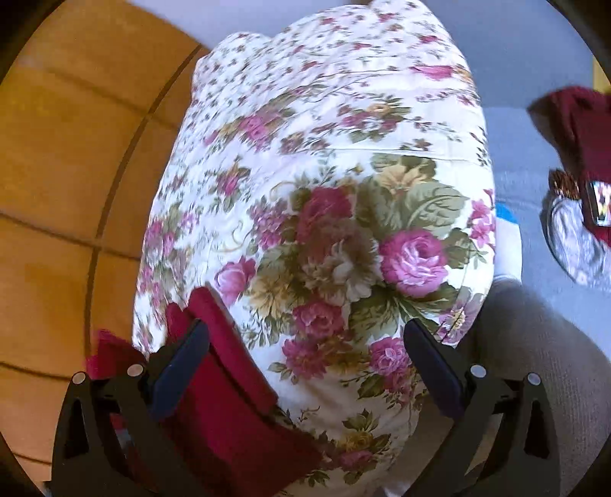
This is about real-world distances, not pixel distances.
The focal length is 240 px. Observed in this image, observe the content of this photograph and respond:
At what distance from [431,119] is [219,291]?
30.0cm

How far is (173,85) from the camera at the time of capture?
0.500 meters

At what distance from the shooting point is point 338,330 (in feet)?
0.585

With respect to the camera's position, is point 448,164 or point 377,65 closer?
point 448,164

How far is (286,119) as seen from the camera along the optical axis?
277 millimetres

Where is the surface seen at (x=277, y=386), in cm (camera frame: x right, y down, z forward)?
(-2.7, 12.1, 19.3)

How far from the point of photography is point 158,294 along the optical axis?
1.266 ft

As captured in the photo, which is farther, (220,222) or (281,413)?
(220,222)

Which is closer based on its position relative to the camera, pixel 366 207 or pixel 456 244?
pixel 456 244

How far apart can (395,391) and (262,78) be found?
1.774ft

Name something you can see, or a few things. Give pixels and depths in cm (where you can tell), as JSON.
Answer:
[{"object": "garment", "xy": [229, 401]}, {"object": "floral cover", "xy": [343, 191], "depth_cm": 19.9}]

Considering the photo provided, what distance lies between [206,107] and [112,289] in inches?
21.17

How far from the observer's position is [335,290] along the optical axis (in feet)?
0.604

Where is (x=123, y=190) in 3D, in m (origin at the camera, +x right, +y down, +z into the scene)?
(-0.477, -0.172, 0.460)

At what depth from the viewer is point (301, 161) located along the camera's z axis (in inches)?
9.39

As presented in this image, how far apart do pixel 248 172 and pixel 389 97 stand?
7.93 inches

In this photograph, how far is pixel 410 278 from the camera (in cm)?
16.6

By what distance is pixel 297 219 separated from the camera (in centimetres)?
22.4
